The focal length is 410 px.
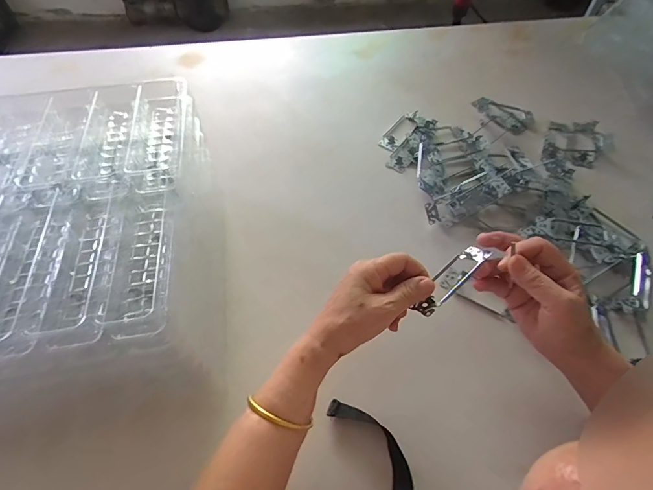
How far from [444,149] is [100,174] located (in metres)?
0.51

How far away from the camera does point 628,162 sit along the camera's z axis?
0.65 meters

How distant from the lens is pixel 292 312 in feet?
1.86

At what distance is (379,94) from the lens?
0.76 m

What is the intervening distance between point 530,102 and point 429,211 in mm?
632

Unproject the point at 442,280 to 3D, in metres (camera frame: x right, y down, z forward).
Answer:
(0.159, 0.049, 0.558)

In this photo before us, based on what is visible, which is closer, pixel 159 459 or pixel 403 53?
pixel 159 459

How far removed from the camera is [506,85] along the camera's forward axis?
3.367 feet

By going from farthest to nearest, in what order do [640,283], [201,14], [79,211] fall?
1. [201,14]
2. [640,283]
3. [79,211]

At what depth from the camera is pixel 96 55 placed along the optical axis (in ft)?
2.74

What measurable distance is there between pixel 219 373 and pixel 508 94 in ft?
3.17

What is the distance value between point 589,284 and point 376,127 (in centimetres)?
41.5

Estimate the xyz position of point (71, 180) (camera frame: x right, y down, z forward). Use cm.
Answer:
(-27.5, -7.0, 43.9)

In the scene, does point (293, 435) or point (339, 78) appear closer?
point (293, 435)

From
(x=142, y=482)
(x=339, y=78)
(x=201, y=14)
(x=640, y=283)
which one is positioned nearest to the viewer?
(x=142, y=482)

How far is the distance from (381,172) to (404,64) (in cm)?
30.6

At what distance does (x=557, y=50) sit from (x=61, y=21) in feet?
8.13

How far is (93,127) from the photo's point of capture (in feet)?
1.63

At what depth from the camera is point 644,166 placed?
0.64 m

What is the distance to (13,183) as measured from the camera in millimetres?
437

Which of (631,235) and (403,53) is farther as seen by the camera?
(403,53)

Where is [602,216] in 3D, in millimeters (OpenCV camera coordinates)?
(402, -42, 592)

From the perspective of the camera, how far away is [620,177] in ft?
2.10
